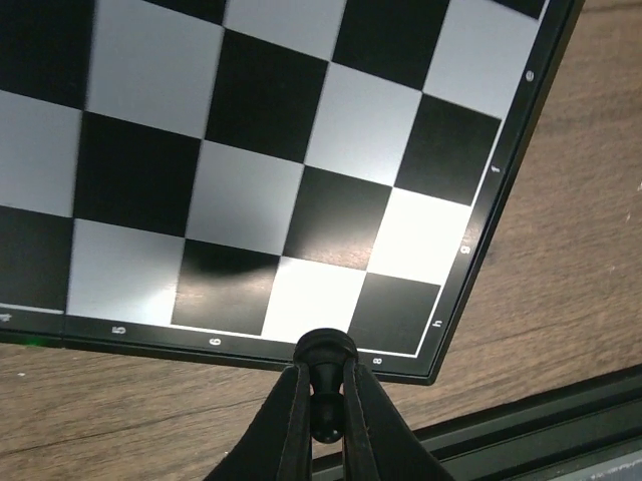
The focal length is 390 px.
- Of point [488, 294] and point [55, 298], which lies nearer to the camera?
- point [55, 298]
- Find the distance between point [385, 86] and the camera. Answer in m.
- about 0.123 m
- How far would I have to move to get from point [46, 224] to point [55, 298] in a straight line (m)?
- about 0.024 m
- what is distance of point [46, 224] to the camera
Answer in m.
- about 0.115 m
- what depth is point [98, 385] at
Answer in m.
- about 0.152 m
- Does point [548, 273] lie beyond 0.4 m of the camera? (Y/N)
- N
